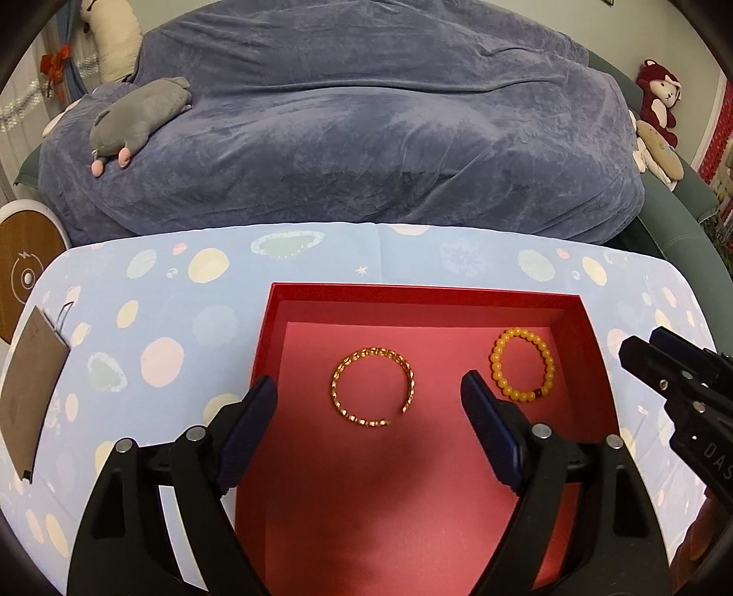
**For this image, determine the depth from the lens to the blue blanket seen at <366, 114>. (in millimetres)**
Close to 594 mm.

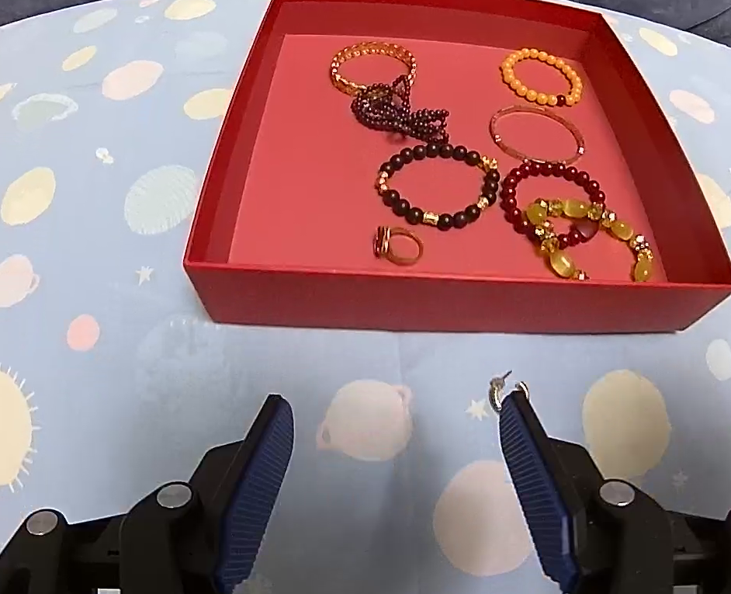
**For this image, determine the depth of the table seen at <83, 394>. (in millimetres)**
Close to 193 mm.

